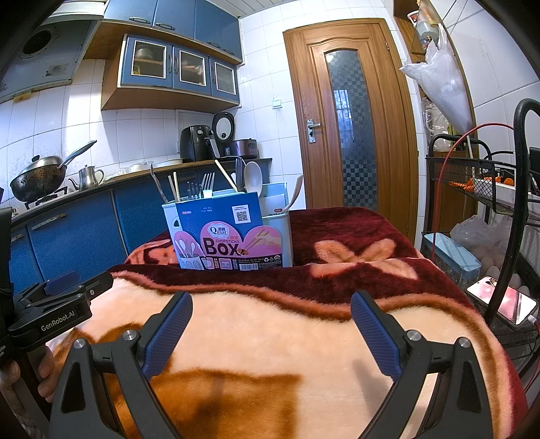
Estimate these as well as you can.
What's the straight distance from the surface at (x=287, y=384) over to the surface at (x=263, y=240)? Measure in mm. 183mm
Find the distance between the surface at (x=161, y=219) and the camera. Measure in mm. 818mm
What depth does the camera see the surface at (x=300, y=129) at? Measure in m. 1.387m
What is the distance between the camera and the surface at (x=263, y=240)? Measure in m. 0.271m
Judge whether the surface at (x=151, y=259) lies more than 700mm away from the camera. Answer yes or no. No
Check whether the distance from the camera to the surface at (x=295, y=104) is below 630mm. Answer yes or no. No
